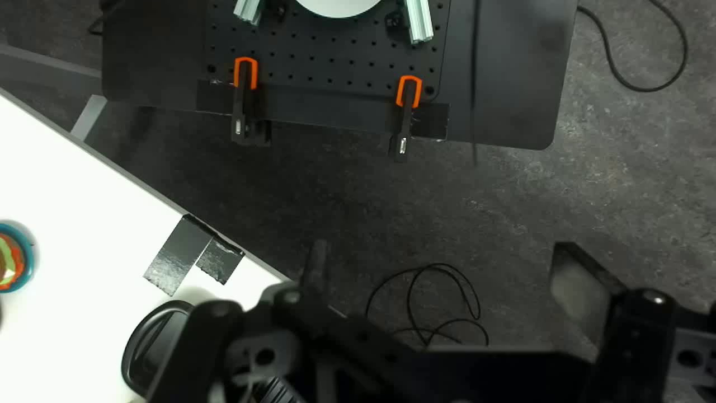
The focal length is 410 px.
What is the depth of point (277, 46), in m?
0.521
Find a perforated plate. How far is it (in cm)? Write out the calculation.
Pixel: (319, 54)
Opposite edges: (206, 33), (443, 50)
Size in the image = sqrt((443 - 206)^2 + (50 - 33)^2) = 238 px
Actual size ≈ 30.0 cm
Distance from the camera = focal length * actual size / size in the image = 410 * 30.0 / 238 = 51.7 cm
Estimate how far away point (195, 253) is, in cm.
56.5
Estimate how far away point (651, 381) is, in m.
0.076
